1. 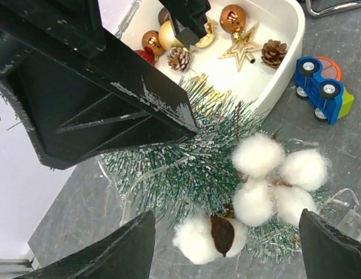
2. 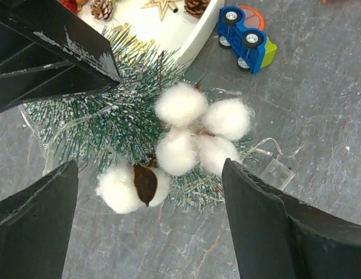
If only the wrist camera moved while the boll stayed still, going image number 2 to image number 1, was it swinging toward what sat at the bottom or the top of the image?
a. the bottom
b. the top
b.

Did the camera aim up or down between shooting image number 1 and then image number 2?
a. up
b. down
b.

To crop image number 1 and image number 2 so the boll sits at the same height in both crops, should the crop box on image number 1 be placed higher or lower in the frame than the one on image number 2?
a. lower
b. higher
a.

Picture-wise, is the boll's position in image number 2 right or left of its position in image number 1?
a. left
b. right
a.

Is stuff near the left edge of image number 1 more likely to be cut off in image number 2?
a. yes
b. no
a.

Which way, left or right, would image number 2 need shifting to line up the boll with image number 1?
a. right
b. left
a.

